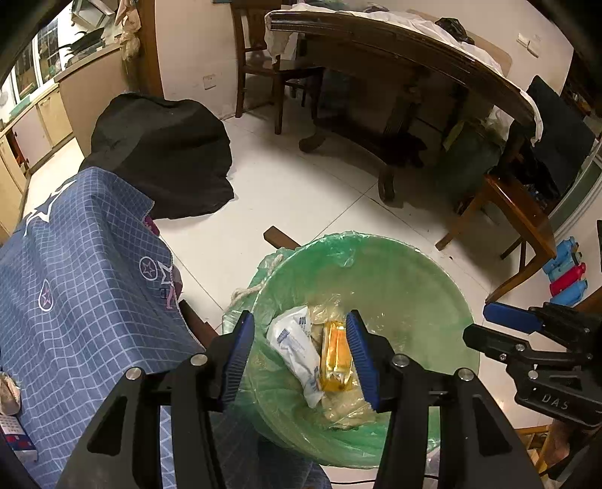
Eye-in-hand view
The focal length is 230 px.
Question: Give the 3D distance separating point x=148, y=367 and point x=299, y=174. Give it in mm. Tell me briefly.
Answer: The vector from point x=148, y=367 to point x=299, y=174 has a length of 1051mm.

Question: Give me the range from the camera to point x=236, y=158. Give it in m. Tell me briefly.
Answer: Measured from the camera, point x=236, y=158 is 1.108m away.

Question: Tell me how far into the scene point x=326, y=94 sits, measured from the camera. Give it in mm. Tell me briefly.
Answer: The distance from the camera to point x=326, y=94 is 1308mm.

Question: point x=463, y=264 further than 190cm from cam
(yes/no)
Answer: no

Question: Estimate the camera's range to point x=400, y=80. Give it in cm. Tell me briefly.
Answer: The range from the camera to point x=400, y=80 is 50.3cm.

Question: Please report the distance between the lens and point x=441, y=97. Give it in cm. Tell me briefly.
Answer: The z-distance from the camera to point x=441, y=97 is 106.6cm.

